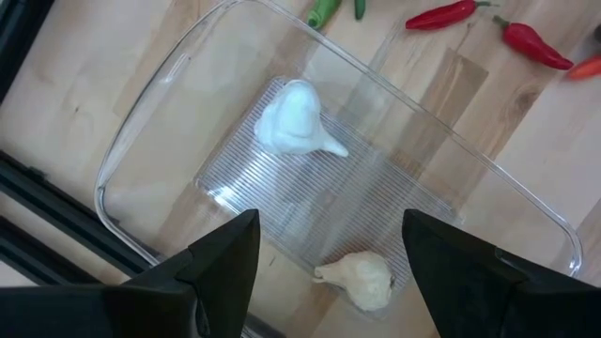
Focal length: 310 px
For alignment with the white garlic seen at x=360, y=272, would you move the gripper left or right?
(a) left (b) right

(b) right

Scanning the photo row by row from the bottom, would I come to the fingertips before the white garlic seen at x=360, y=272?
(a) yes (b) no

(b) no

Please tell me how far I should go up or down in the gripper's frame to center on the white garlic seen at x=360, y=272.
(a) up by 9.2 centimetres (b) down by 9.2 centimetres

(b) down by 9.2 centimetres

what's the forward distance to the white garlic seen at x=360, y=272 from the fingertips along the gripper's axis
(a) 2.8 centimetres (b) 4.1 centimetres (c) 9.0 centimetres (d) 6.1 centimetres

(c) 9.0 centimetres

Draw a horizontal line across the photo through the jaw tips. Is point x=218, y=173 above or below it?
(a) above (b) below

(a) above

